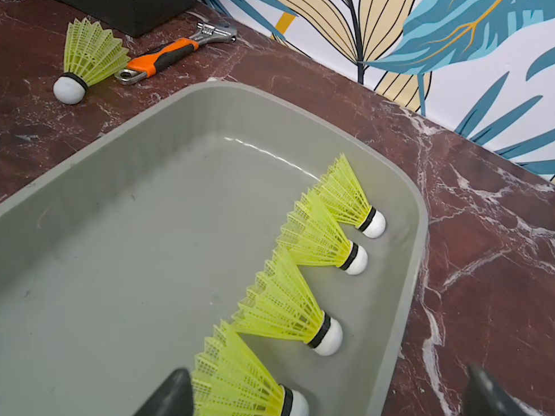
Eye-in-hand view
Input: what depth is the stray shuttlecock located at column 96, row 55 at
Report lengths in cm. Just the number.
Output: 40.0
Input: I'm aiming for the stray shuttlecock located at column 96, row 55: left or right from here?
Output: left
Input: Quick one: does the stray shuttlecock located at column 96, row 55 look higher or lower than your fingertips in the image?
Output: higher
